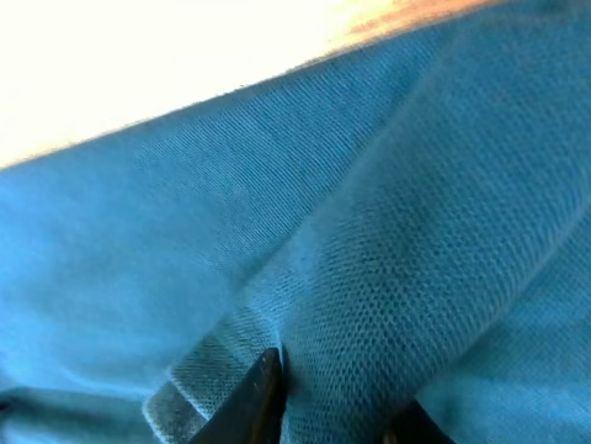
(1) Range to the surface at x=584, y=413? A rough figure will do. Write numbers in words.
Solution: Ten centimetres
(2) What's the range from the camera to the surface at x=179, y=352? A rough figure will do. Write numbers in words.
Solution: Eighteen centimetres
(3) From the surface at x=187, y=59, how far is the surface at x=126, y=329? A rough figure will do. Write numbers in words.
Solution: Thirteen centimetres
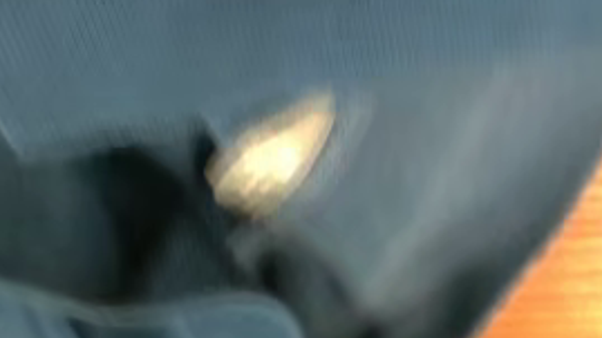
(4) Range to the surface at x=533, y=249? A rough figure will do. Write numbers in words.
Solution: Twenty-one centimetres
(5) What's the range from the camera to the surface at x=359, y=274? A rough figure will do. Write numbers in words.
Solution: Twenty-one centimetres
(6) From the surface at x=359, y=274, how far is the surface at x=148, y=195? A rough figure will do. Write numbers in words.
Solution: Six centimetres
